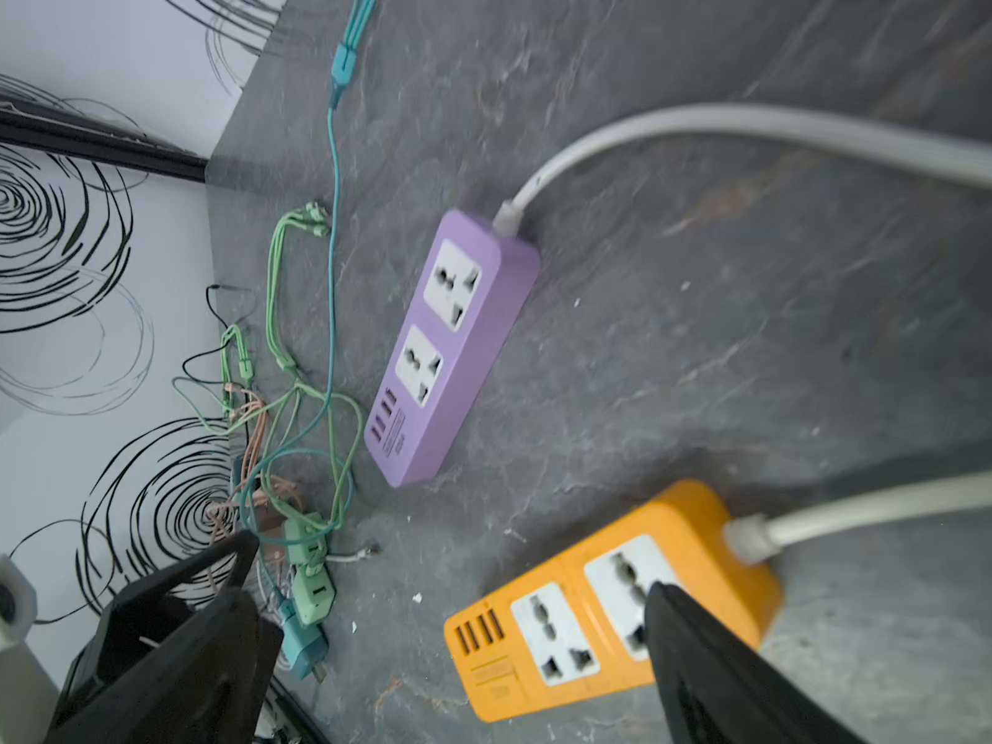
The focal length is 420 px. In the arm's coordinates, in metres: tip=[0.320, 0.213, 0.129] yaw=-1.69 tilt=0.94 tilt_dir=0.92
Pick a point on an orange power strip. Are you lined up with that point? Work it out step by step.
Orange power strip: pixel (547, 644)
Where the gripper would land if it went straight down: (627, 507)
Gap right in the image ≈ -0.034 m
Gap up in the image ≈ -0.066 m
Image right, in the arm's axes = (cos(yaw), sin(yaw)) = (cos(-1.69), sin(-1.69)) = (-0.119, -0.993)
Image up, in the arm's axes = (-sin(yaw), cos(yaw)) = (0.993, -0.119)
Move = gap right × image right + gap up × image up = -0.034 × (-0.119, -0.993) + (-0.066) × (0.993, -0.119) = (-0.061, 0.042) m
Goal = tip + move = (0.320, 0.213) + (-0.061, 0.042) = (0.259, 0.255) m
Distance to move = √((-0.061)² + 0.042²) = 0.074 m
Lined up (within 0.02 m)? 0.074 ≥ 0.02, so no
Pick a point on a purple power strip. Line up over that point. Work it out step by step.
Purple power strip: pixel (481, 270)
Where the gripper would land if it went straight down: (627, 507)
Gap right in the image ≈ -0.070 m
Gap up in the image ≈ 0.090 m
Image right, in the arm's axes = (cos(yaw), sin(yaw)) = (cos(-1.69), sin(-1.69)) = (-0.119, -0.993)
Image up, in the arm's axes = (-sin(yaw), cos(yaw)) = (0.993, -0.119)
Move = gap right × image right + gap up × image up = -0.070 × (-0.119, -0.993) + 0.090 × (0.993, -0.119) = (0.098, 0.059) m
Goal = tip + move = (0.320, 0.213) + (0.098, 0.059) = (0.418, 0.272) m
Distance to move = √(0.098² + 0.059²) = 0.114 m
Lined up before moving (within 0.02 m)? 0.114 ≥ 0.02, so no
